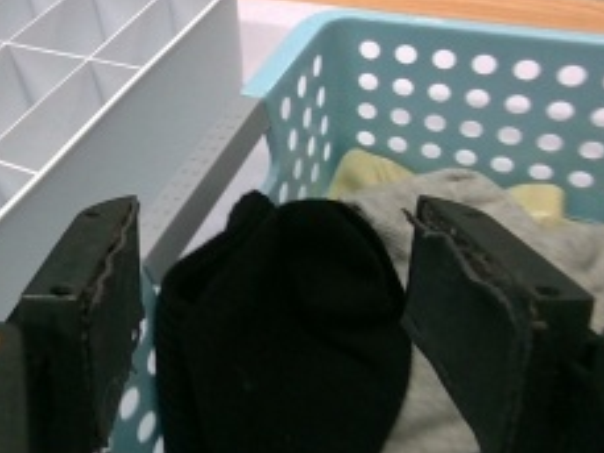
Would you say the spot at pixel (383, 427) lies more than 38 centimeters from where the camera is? no
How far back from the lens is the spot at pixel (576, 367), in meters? 0.075 meters
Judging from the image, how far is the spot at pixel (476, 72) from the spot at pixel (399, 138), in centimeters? 4.7 centimeters
